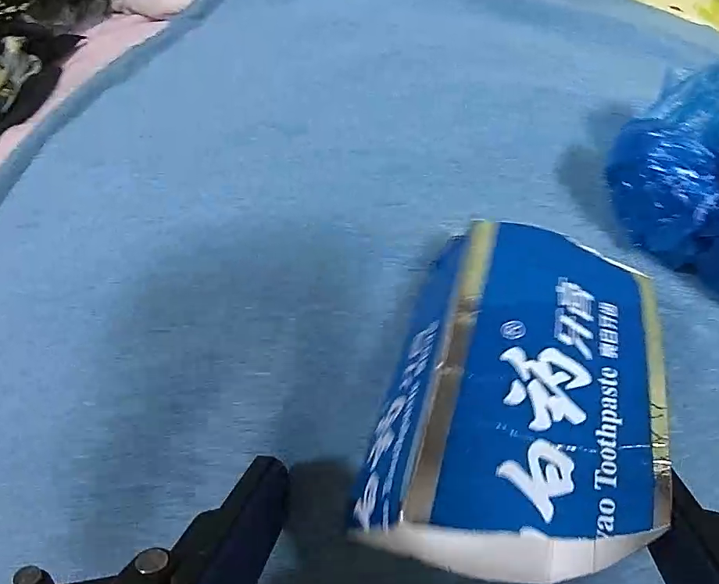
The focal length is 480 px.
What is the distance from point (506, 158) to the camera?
0.21 m

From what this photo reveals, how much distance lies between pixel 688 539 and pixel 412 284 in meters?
0.12

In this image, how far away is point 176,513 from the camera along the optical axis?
121 millimetres

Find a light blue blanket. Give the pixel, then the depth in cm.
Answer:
(224,266), 17.3 cm

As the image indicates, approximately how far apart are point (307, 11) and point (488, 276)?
0.31 meters

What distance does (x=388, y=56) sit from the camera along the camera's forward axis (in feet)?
0.89

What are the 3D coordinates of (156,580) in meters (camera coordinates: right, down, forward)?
(-0.038, 0.048, 0.068)

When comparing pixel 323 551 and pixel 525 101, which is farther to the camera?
pixel 525 101

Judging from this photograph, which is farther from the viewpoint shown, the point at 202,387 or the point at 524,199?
the point at 524,199

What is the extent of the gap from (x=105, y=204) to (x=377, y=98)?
0.478 ft

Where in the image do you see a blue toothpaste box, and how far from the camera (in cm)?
(521, 399), 8.8 cm

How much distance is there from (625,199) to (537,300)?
10.3 cm

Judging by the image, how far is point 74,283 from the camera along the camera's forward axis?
6.78 inches

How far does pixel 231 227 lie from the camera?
18.5cm

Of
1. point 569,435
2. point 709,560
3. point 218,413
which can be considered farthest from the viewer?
point 218,413

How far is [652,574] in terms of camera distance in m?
0.10

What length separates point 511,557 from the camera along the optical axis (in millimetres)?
70

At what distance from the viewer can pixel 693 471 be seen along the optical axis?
119 mm

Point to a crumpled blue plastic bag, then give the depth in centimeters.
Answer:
(717, 196), 13.5 centimeters

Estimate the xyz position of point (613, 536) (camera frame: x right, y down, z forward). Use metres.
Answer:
(0.044, 0.044, 0.070)
